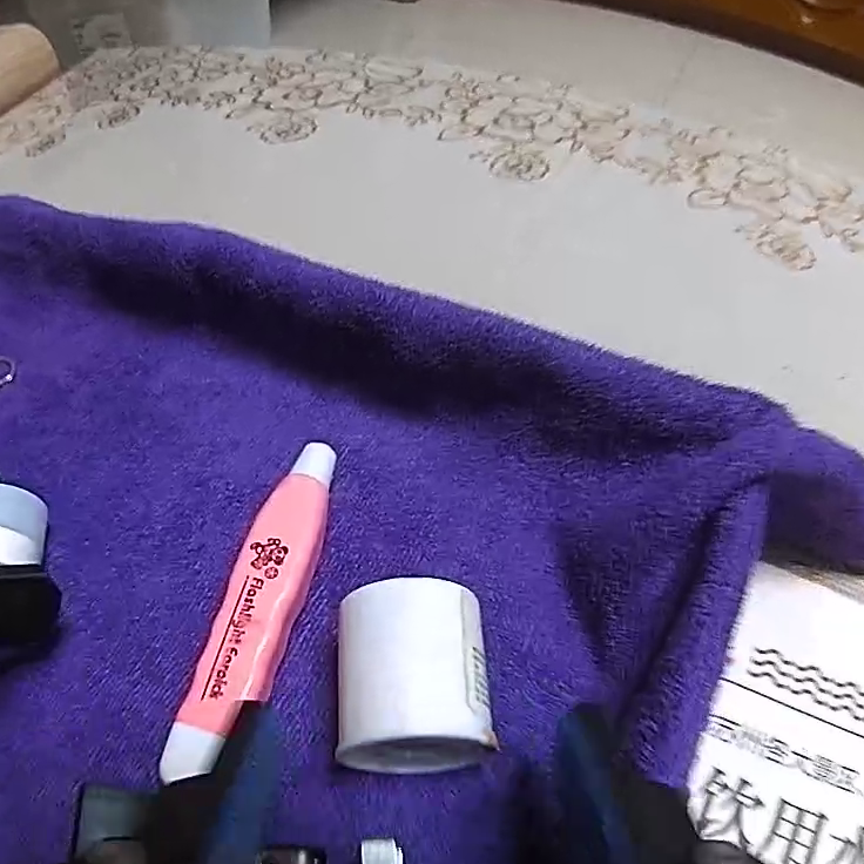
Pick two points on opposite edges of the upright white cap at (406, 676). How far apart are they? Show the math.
True span: about 2.7 cm
Edge pixels: (337, 676), (487, 676)
Apparent span = 487 - 337 = 150 px
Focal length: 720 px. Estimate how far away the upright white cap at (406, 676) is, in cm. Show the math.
Depth = focal length * true span / apparent span = 720 * 2.7 / 150 = 13.0 cm
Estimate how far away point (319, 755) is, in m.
0.14
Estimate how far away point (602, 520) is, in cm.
15.8
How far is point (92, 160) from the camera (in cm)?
29.6
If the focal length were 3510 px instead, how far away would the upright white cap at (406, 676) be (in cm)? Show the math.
Depth = focal length * true span / apparent span = 3510 * 2.7 / 150 = 63.2 cm
